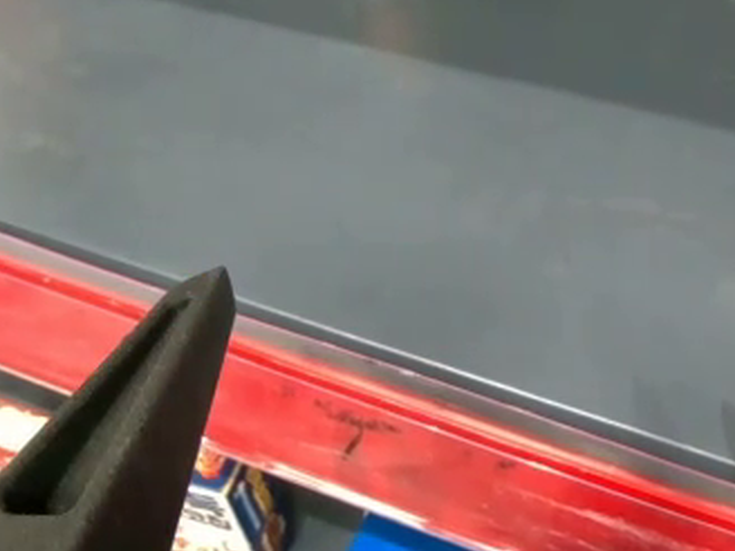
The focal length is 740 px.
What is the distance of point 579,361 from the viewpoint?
196 millimetres

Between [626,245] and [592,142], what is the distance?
0.051 meters

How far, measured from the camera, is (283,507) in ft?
1.838

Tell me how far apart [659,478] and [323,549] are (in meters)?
0.453

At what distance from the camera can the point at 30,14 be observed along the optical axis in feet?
1.087

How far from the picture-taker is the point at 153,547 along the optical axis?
0.093 meters

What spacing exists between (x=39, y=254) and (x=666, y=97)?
22.4 centimetres

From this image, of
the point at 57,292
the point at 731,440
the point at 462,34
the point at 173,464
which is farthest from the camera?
the point at 462,34

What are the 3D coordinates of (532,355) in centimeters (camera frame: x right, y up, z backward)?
(4.6, -2.2, -19.9)

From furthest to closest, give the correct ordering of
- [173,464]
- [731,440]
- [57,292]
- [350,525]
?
[350,525] → [57,292] → [731,440] → [173,464]

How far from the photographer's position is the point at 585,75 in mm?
285

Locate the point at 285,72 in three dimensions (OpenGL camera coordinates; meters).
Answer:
(-0.030, 0.078, -0.295)

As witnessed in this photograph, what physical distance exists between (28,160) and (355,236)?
0.118 m

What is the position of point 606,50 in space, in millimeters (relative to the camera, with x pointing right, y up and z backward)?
(98, 92, -295)

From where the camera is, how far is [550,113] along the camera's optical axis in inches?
10.64

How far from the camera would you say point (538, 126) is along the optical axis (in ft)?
0.872

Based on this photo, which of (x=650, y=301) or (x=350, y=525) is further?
(x=350, y=525)

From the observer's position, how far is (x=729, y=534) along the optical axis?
166mm

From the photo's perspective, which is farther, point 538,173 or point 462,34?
point 462,34

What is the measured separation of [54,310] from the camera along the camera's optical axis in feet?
0.775

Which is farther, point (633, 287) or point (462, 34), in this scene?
point (462, 34)

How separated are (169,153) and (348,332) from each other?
0.101m

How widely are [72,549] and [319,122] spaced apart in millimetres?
215
